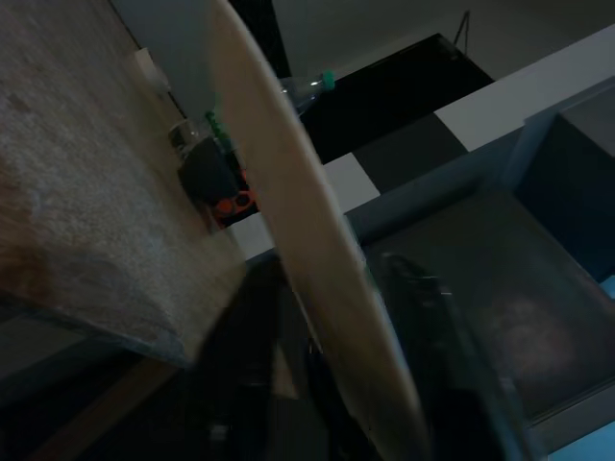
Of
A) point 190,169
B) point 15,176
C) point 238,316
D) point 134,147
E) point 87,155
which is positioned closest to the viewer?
point 238,316

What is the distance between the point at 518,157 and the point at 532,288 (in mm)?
427

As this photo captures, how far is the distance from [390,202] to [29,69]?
819 millimetres

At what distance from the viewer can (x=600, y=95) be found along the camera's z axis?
109.1 centimetres

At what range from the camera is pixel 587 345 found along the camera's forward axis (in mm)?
873

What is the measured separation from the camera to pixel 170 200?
46.6cm

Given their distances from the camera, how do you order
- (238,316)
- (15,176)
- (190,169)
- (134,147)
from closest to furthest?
(238,316), (15,176), (134,147), (190,169)

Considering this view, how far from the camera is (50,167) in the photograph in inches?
8.92

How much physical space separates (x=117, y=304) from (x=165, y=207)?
0.208 meters

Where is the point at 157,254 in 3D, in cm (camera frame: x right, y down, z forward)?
(-13.2, 2.1, 33.7)

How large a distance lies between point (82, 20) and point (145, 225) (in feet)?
0.897

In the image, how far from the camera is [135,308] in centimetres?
25.5

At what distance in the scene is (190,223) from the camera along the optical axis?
52.2 cm

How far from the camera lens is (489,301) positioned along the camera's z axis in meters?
0.921

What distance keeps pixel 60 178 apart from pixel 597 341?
105.9 centimetres

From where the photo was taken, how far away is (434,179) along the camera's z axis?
3.288 feet

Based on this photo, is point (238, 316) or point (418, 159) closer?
point (238, 316)

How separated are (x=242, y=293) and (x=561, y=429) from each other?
105.0 cm

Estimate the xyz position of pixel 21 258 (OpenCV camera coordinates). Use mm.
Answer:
(-127, 13, 171)

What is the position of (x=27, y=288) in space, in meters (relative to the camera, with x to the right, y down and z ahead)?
(-0.121, 0.025, 0.167)

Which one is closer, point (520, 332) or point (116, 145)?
point (116, 145)

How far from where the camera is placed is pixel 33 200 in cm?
19.7
